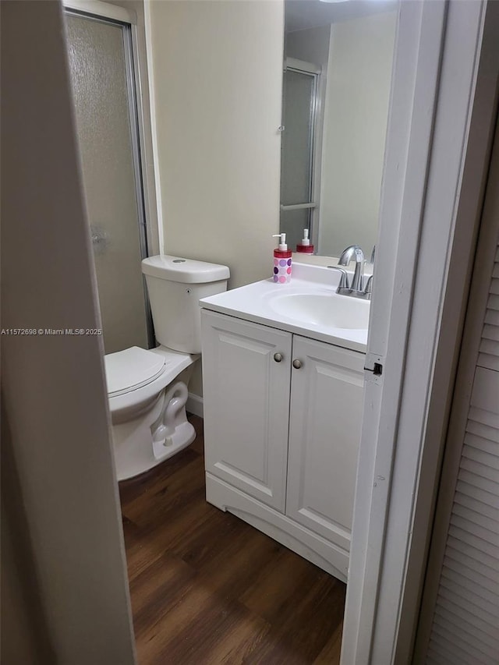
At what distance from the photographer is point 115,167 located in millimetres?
2109

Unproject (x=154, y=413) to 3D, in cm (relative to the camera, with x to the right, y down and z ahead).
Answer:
(-41, 35, 200)

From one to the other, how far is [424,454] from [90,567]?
0.66 metres

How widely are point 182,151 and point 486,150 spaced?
1.59 m

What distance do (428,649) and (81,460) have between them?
104 centimetres

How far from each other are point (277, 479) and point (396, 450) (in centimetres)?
79

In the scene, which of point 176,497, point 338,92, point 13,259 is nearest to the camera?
point 13,259

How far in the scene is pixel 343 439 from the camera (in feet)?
4.43

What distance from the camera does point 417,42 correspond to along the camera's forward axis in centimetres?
66

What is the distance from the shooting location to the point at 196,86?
189 centimetres

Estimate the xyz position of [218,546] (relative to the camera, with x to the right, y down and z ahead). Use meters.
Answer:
(-0.11, 0.75, 1.63)

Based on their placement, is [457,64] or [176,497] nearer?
[457,64]

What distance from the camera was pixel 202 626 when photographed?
1.35 meters

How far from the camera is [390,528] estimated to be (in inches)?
35.4

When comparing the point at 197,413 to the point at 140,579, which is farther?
the point at 197,413

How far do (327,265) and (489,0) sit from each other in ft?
3.81

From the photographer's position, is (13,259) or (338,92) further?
(338,92)

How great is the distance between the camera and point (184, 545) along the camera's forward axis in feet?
5.35

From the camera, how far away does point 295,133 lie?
67.1 inches

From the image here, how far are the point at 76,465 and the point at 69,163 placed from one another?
173 millimetres

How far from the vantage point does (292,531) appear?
1.57 m

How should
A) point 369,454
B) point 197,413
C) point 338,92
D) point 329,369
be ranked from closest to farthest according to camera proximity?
point 369,454, point 329,369, point 338,92, point 197,413

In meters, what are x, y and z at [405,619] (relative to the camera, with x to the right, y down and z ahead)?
(0.32, 0.58, 0.95)
